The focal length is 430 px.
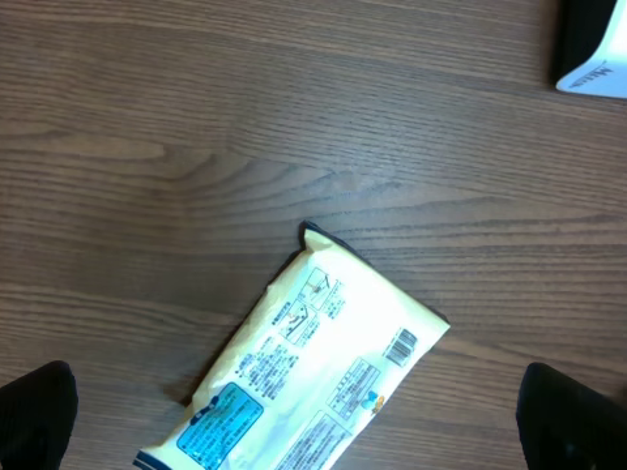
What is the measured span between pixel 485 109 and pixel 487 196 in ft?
0.231

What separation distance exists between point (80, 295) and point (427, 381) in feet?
0.954

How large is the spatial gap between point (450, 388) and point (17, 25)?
0.446 m

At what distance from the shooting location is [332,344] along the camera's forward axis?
12.54 inches

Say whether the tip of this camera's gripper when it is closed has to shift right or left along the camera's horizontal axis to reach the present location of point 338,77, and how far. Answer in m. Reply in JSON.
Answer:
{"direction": "right", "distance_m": 0.026}

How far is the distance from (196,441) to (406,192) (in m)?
0.242

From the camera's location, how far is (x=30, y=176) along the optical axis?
31.3cm

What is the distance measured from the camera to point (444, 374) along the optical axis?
36.0 centimetres

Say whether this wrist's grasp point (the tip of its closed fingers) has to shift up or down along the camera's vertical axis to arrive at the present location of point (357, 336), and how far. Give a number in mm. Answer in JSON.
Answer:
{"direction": "down", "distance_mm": 41}

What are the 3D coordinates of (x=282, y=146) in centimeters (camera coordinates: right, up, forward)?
(-2.4, 6.9, 33.2)

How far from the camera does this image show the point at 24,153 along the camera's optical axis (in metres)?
0.311

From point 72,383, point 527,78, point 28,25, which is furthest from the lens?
point 527,78

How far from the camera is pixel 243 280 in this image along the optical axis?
1.103 feet

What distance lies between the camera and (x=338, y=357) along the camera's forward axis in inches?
12.45

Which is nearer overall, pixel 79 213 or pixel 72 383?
pixel 72 383

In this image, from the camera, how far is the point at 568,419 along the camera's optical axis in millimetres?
80

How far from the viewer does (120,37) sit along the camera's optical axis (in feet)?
1.028

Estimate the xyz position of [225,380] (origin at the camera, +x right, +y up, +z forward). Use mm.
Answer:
(-65, -107, 307)

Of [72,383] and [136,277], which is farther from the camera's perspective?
[136,277]

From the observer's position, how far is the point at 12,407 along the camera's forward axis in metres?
0.070

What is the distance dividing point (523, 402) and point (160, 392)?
30.8 centimetres

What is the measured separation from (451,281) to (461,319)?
0.110ft

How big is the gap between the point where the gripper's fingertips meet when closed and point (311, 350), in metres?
0.229

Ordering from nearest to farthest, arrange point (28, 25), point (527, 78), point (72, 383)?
1. point (72, 383)
2. point (28, 25)
3. point (527, 78)

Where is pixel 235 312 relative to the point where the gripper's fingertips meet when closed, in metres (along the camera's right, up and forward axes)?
(-0.056, -0.028, 0.242)

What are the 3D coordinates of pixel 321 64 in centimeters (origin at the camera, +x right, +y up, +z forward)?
(0.6, 13.3, 33.1)
